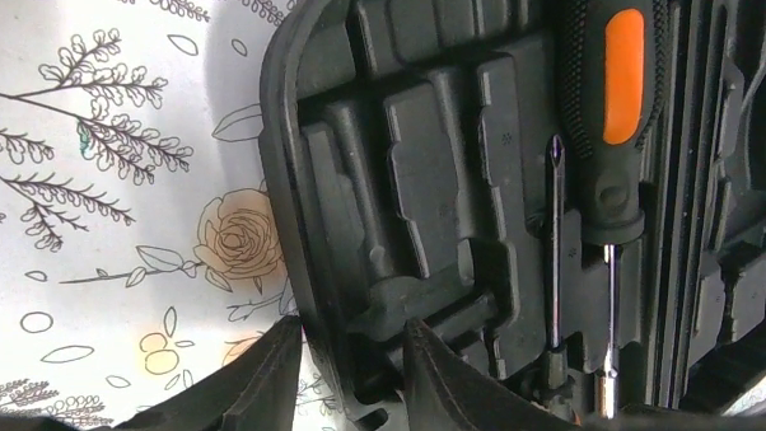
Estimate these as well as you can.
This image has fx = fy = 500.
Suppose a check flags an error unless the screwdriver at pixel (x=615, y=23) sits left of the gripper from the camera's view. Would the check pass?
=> no
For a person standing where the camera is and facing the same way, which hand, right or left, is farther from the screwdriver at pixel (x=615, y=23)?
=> left
